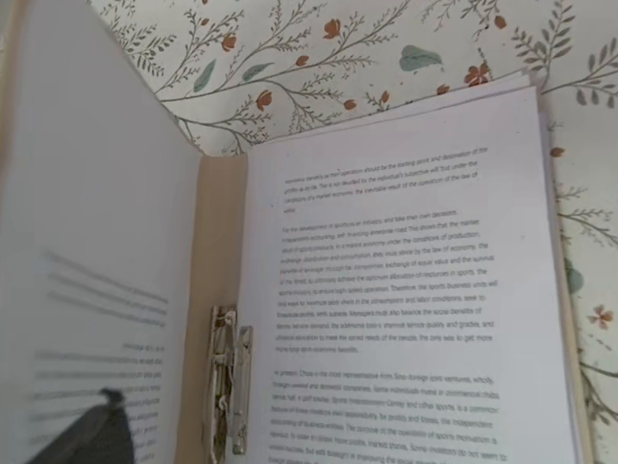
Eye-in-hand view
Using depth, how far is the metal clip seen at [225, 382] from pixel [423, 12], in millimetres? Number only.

268

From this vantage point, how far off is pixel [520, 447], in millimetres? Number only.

265

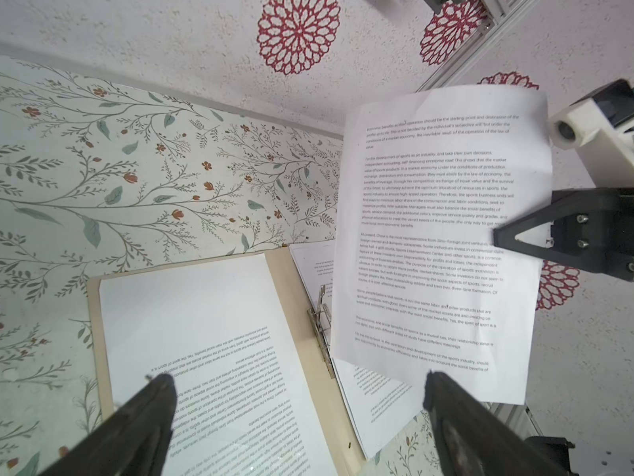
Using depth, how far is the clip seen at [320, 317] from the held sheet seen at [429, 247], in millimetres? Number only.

215

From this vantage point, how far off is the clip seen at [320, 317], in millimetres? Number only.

427

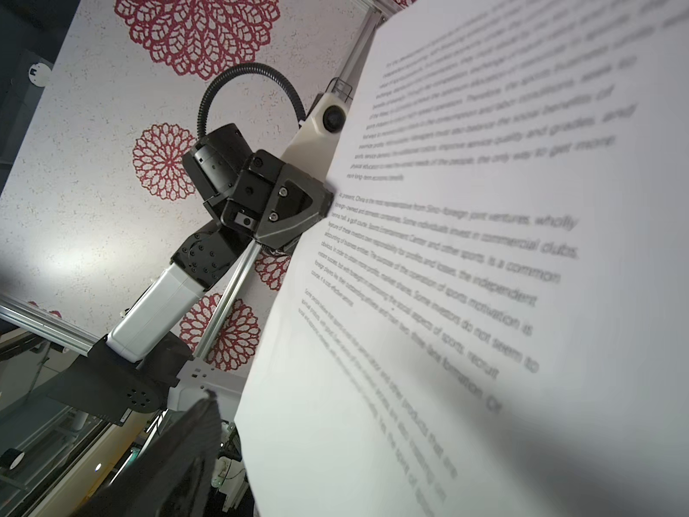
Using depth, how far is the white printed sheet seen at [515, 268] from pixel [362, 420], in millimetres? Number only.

73

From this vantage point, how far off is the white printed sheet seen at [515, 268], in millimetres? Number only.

78

